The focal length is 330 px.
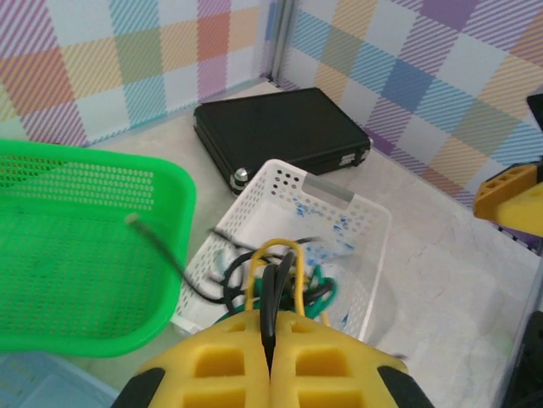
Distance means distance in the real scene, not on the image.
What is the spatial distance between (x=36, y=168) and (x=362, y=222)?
0.49 meters

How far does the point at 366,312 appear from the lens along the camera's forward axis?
15.24 inches

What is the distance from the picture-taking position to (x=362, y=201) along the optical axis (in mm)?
507

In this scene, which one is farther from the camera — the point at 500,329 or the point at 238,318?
the point at 500,329

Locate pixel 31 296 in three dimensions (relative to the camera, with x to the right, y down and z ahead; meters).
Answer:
(-0.291, 0.113, 0.409)

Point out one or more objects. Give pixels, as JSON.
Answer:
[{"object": "cables", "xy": [297, 285]}]

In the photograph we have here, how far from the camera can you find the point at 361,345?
71 millimetres

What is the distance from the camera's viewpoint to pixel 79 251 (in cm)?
45.9

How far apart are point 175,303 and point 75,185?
0.869 feet

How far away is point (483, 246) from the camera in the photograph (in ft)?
1.99

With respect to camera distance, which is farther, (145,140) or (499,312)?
(145,140)

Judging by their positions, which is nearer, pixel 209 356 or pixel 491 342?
pixel 209 356

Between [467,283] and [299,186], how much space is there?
31.9 cm

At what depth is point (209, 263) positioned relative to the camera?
45.0cm

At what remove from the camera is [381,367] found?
6.3 centimetres

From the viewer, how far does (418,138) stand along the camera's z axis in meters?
0.75

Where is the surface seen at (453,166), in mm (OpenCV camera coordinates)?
(408, -85, 724)

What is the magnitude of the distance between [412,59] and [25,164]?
28.07 inches
